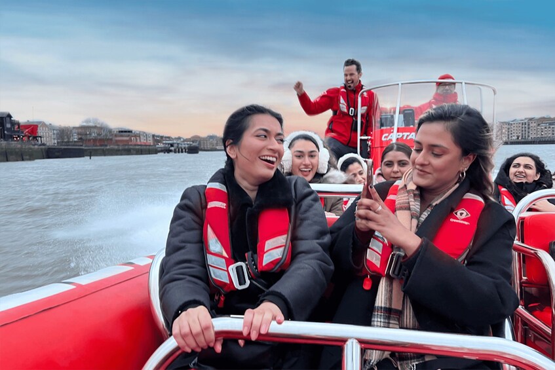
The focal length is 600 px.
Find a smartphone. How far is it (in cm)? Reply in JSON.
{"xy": [368, 179], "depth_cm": 179.5}
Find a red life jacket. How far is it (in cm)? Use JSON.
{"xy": [441, 238], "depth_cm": 190.3}
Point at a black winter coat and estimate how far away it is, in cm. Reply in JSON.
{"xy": [443, 273], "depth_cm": 181.8}
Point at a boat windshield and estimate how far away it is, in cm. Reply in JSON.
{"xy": [415, 105], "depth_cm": 435.2}
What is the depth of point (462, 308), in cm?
182.5
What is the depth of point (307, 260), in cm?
198.9
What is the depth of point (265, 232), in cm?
199.6
